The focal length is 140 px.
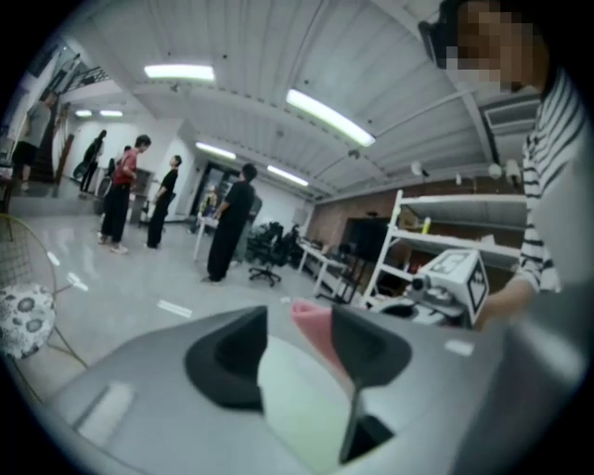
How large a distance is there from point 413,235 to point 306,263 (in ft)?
11.977

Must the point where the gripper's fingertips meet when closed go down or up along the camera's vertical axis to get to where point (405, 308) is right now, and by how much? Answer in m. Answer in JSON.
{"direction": "down", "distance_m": 0.041}

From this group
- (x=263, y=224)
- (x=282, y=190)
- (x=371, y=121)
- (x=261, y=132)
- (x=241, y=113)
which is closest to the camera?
(x=371, y=121)

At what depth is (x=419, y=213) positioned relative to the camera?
1.536 m

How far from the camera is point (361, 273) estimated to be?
2.153 m

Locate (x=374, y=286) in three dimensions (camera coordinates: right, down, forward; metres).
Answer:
(0.952, 0.607, 1.580)

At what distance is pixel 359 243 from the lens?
2.318 meters

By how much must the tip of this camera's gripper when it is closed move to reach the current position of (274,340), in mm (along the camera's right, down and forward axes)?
(-88, 286, 291)

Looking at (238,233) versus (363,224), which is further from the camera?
(363,224)

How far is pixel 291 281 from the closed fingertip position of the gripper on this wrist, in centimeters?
294.4

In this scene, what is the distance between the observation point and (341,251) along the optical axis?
271.4 cm

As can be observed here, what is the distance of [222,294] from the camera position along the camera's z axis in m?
1.546

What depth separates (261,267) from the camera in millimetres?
3081

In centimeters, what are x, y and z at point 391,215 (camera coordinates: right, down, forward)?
(172.7, -41.6, 231.7)

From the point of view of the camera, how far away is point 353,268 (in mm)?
2310

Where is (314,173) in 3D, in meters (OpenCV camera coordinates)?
(0.464, -1.925, 3.905)

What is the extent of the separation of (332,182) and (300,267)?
271.0cm

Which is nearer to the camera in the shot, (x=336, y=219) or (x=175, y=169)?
(x=175, y=169)

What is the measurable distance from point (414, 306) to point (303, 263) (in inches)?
142.02

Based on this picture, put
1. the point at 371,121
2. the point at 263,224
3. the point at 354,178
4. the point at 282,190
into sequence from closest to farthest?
the point at 371,121 → the point at 354,178 → the point at 263,224 → the point at 282,190

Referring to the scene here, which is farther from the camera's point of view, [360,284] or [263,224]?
[263,224]

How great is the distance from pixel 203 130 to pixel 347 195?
445.3 cm

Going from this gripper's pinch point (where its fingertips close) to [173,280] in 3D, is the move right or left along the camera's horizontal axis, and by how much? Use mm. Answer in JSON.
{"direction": "left", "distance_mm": 1522}

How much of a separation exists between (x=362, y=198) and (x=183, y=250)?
410.2 cm

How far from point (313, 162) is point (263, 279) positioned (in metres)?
3.041

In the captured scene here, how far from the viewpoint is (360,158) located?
7.897 feet

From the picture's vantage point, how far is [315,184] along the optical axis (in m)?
4.160
